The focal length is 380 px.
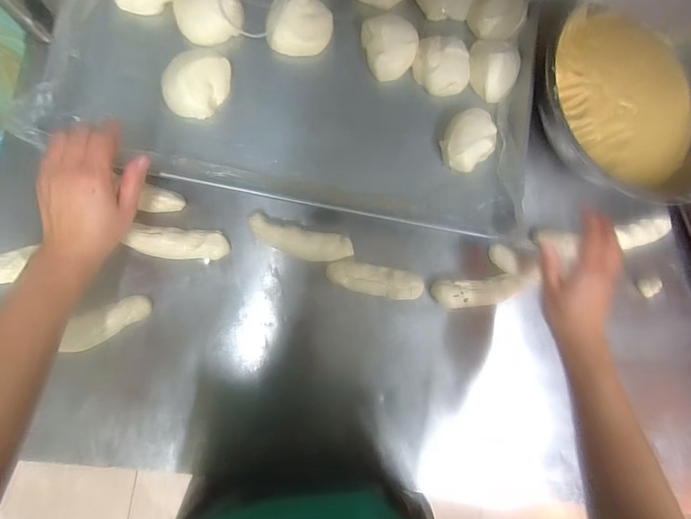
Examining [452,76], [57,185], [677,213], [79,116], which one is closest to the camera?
[57,185]

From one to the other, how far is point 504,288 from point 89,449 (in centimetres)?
56.9

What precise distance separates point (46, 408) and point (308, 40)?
56.3cm

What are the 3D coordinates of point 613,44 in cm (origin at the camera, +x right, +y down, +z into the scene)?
(42.1, -33.6, 59.1)

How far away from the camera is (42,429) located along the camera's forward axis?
44.9 cm

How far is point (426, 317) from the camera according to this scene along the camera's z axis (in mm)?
522

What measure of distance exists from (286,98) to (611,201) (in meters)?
0.55

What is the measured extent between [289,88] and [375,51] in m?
0.13

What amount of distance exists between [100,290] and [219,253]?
0.478 feet

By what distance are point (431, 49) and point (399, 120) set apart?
0.11m

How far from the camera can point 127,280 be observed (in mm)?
470

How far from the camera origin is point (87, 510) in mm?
1208

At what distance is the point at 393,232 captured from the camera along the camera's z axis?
51.9 cm

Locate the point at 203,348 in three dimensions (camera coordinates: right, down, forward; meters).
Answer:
(-0.181, 0.114, 0.479)

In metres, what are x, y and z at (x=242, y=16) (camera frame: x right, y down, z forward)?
(-0.137, -0.323, 0.502)

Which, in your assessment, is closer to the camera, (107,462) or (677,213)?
(107,462)

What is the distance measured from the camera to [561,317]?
0.42 meters

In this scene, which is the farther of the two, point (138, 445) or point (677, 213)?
point (677, 213)

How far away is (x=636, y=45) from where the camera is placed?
1.933 feet

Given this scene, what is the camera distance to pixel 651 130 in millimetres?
615

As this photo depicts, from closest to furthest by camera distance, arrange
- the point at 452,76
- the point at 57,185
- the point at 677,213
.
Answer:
the point at 57,185
the point at 452,76
the point at 677,213

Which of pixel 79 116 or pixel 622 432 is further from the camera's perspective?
pixel 79 116

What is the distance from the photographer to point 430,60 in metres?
0.53
